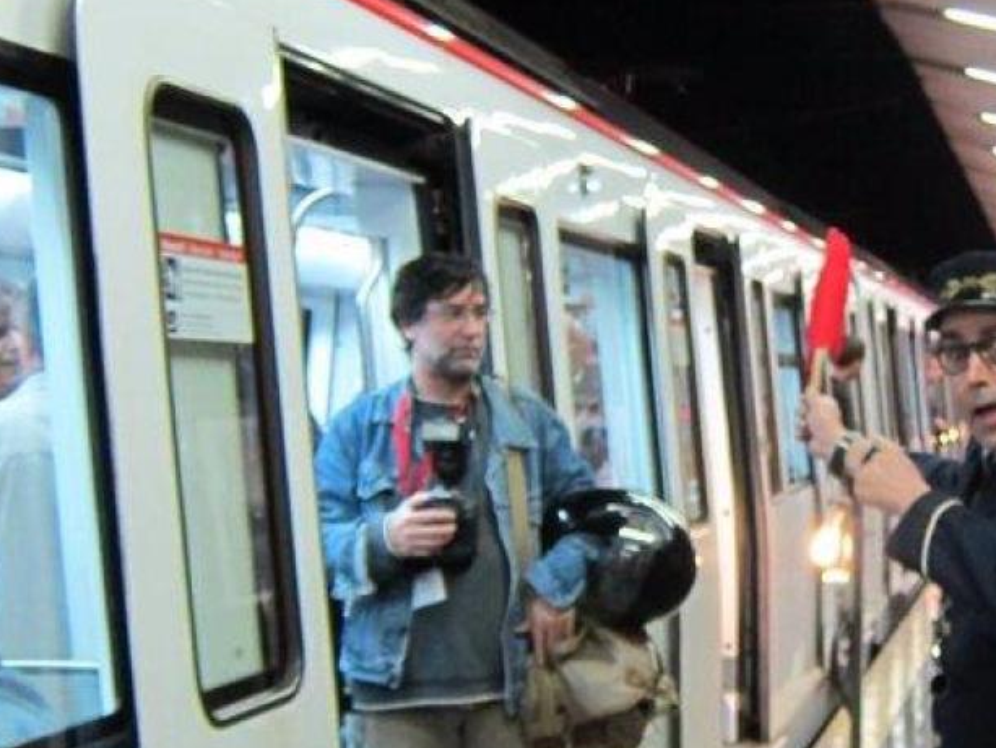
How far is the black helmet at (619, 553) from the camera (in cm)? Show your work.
Endpoints: (547, 532), (690, 532)
Actual span ≈ 28.4 cm
Apparent span = 690 − 547 = 143 px
Focal length ≈ 2550 px
Depth = focal length × actual span ÷ apparent span = 2550 × 28.4 ÷ 143 = 506.4 cm
